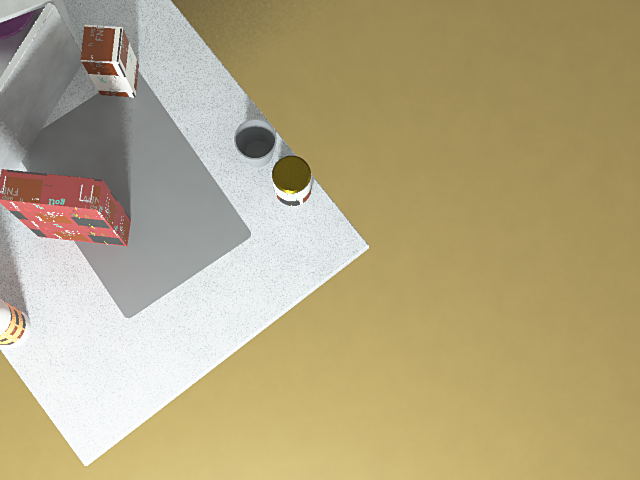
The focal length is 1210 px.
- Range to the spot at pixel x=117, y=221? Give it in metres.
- approximately 2.22 meters
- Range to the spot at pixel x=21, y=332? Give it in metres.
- approximately 2.25 meters
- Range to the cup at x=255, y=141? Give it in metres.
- approximately 2.38 meters
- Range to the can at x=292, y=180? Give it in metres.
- approximately 2.26 meters
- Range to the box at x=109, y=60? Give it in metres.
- approximately 2.21 meters
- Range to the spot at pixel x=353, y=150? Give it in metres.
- approximately 3.13 meters
